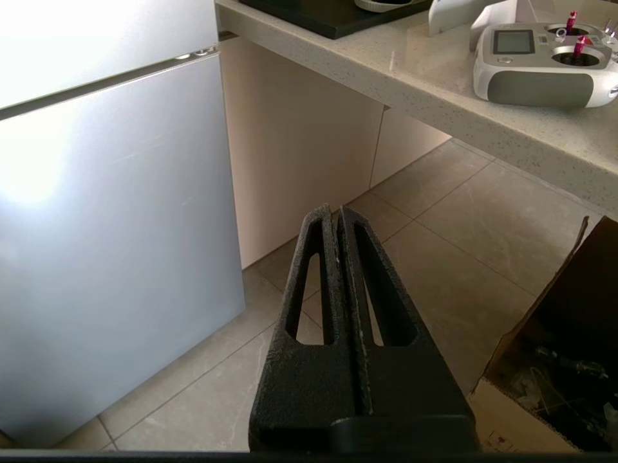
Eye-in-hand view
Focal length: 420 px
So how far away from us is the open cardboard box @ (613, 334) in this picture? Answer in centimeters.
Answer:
117.9
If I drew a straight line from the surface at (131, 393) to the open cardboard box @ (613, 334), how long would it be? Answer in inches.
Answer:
52.6
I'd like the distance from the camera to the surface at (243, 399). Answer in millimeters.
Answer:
1066
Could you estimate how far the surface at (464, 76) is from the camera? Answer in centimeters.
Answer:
53.8
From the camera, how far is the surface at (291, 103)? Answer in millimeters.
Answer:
1004
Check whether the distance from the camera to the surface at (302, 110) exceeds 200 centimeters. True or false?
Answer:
false
